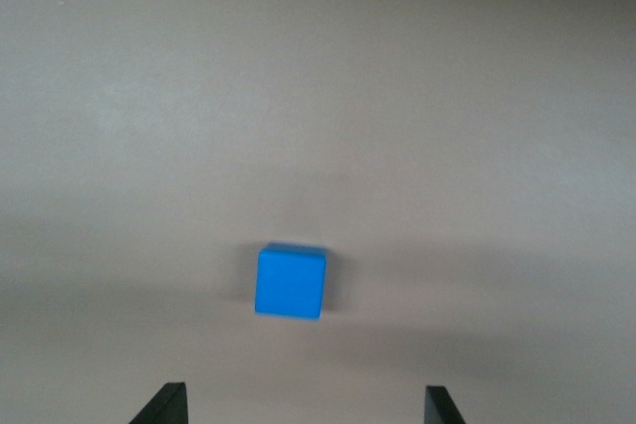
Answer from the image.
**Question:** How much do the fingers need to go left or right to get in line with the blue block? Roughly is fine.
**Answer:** 2 cm left

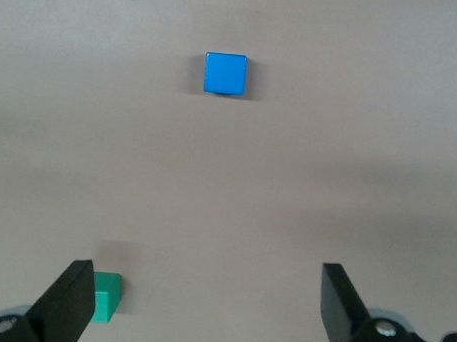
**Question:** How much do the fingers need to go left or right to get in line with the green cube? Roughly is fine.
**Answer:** 17 cm left

